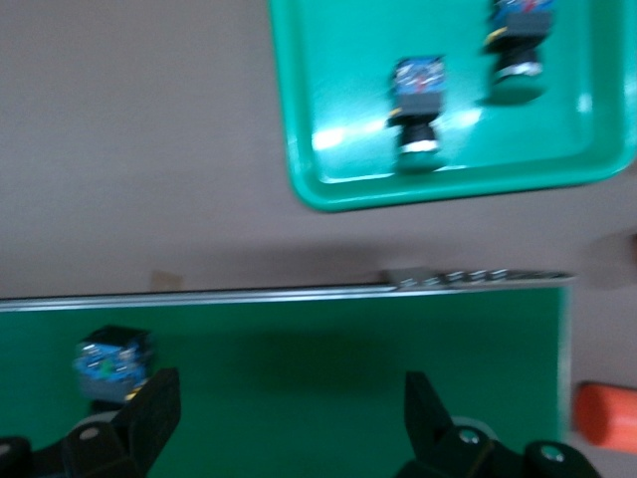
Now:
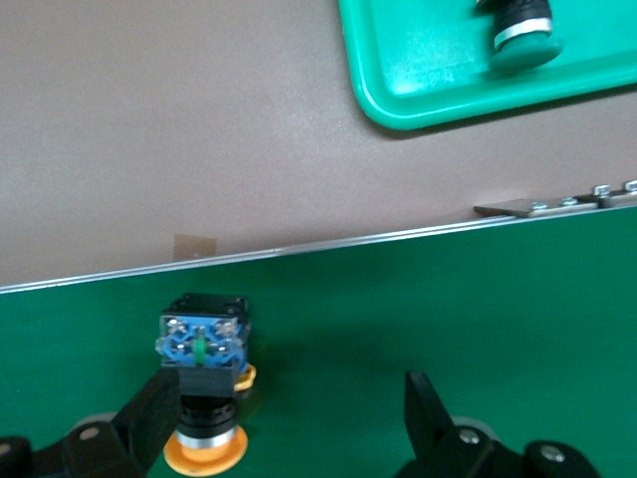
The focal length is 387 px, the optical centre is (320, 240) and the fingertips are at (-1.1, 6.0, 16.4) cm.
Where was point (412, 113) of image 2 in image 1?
[334, 198]
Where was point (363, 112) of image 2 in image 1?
[298, 193]
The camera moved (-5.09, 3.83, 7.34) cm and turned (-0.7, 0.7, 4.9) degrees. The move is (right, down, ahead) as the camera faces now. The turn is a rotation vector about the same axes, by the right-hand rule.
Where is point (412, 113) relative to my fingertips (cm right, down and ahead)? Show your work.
Match in image 1: (334, 198)
Lens distortion: small
With the camera's turn undone = (334, 198) rotated by (0.7, -0.7, -4.9) degrees = (325, 192)
Parallax in x = 325 - 412 = -87 px
Pixels from centre = 325 - 320 = 5 px
Depth = (focal length · move right - pixels from centre · move ahead) / parallax = (387 · (-5.09) - 5 · 7.34) / (-87) = (-1969.83 - 36.7) / (-87) = -2006.53 / (-87) = 23.1 cm
Right of the camera = (x - centre x) · depth / focal length = (412 - 320) · 23.1 / 387 = 5.5 cm
Down from the camera = (y - centre y) · depth / focal length = (113 - 240) · 23.1 / 387 = -7.6 cm
Offset = (right, down, depth) - fingertips = (5.5, -7.6, 23.1) - (-1.1, 6.0, 16.4) = (6.6, -13.6, 6.7) cm
Between the fingers? no
